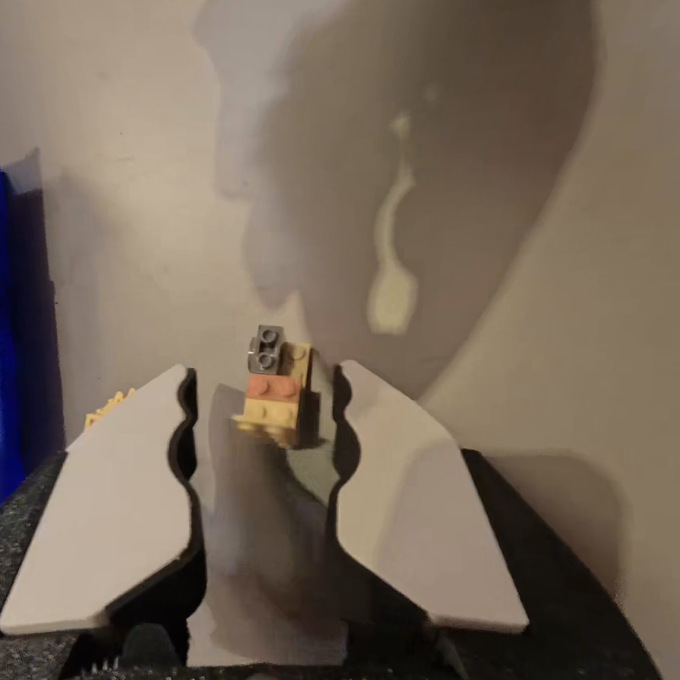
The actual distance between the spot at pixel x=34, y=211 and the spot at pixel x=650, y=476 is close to 24.3 centimetres.
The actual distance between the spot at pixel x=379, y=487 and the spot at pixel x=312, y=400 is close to 7.1 centimetres.
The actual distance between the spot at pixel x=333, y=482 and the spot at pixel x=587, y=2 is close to 16.1 centimetres.
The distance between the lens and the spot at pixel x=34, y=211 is 18.5 centimetres.
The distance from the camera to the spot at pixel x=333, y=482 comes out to 14.5 centimetres.
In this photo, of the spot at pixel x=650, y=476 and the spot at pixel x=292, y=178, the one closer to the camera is the spot at pixel x=650, y=476.
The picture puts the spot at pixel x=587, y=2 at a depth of 15.9 centimetres.
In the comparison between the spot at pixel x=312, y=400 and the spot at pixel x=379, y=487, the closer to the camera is the spot at pixel x=379, y=487.
